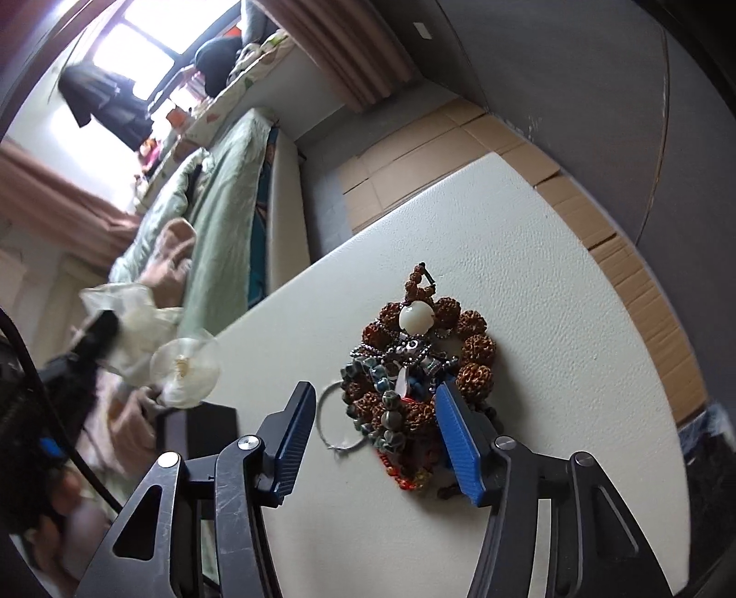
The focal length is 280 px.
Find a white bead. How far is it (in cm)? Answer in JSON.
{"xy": [415, 318], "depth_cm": 15.4}
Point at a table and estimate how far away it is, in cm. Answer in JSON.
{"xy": [552, 368], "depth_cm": 12.8}
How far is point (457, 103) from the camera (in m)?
0.927
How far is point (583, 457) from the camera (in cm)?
6.0
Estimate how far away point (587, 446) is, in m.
0.102
